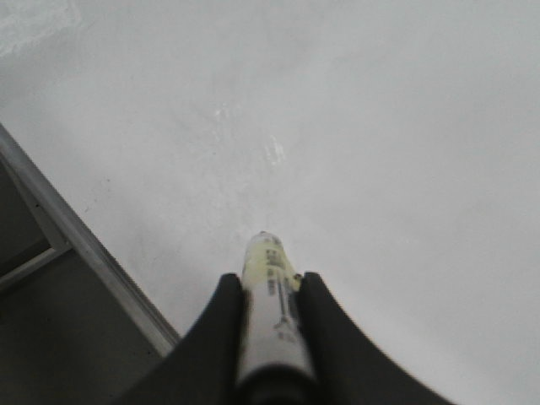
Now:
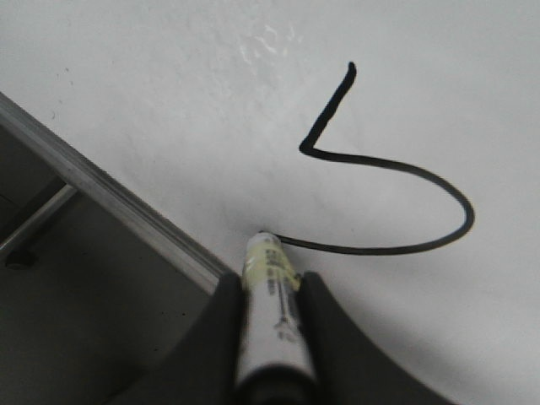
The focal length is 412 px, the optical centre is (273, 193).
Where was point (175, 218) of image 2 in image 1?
[159, 304]
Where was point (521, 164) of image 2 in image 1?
[389, 311]
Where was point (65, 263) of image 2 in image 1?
[26, 326]
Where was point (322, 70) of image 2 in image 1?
[280, 224]
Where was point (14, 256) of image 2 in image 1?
out of view
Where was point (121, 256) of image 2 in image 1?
[84, 329]
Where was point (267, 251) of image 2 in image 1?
moved
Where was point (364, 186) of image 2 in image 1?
hidden
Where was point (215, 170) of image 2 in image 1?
[197, 274]
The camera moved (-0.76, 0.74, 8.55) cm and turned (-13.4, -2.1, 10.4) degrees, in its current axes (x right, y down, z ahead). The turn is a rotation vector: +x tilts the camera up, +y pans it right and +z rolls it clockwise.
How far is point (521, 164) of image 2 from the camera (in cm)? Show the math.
Same point in image 1: (389, 311)
Lens distortion: small
Without the rotation = (389, 311) rotated by (13.4, 2.1, -10.4) degrees = (412, 189)
Shift in x = 412 - 521 = -109 px
Pixels from centre = 412 - 273 = 139 px
Depth = (focal length × move right - pixels from centre × move ahead) / shift = (412 × (-0.76) - 139 × 8.55) / (-109) = (-313.12 - 1188.45) / (-109) = -1501.57 / (-109) = 13.8 cm
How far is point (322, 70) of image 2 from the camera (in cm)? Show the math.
Same point in image 1: (280, 224)
Lens distortion: small
Without the rotation = (280, 224) rotated by (13.4, 2.1, -10.4) degrees = (292, 124)
Shift in y = 124 - 70 = 54 px
Pixels from centre = 124 - 193 = -69 px
Depth = (focal length × move down - pixels from centre × move ahead) / shift = (412 × 0.74 - (-69) × 8.55) / 54 = (304.88 - (-589.95)) / 54 = 894.83 / 54 = 16.6 cm
